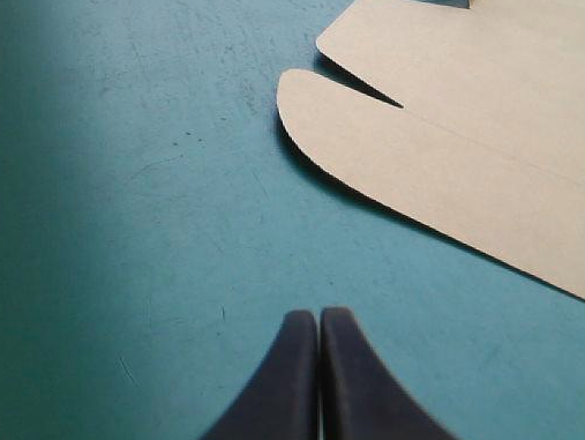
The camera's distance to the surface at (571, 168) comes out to 41.3 cm.
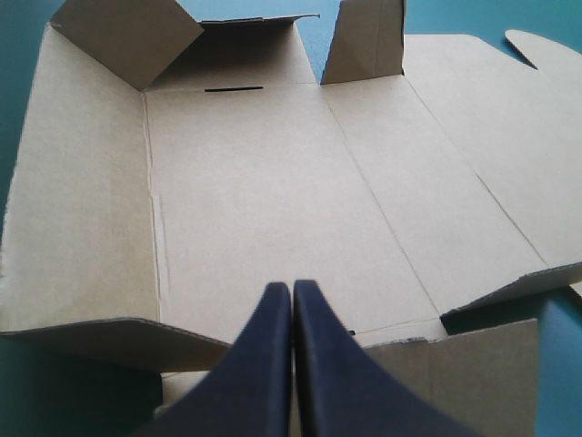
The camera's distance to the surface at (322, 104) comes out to 47.0 cm.
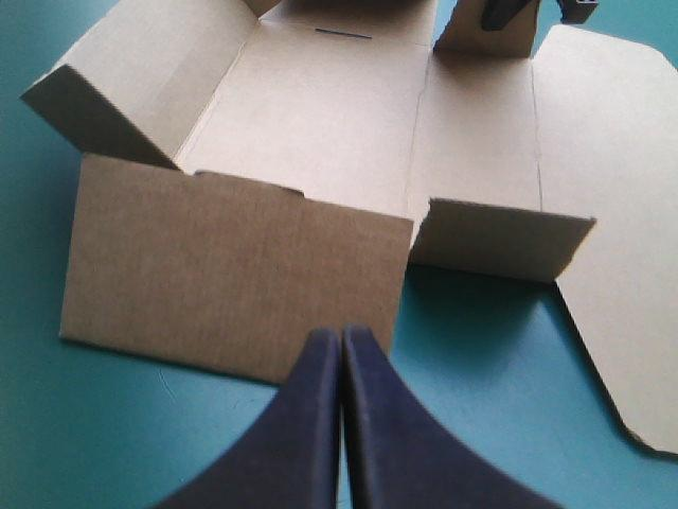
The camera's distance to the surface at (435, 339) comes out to 31.4 cm.
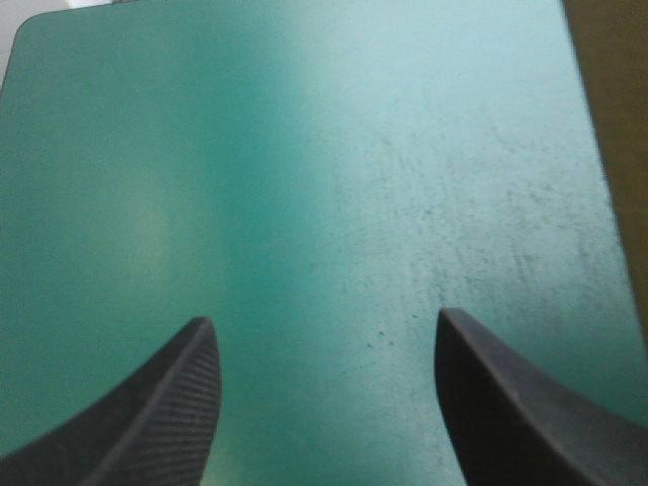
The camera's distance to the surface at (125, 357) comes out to 40.3 cm.
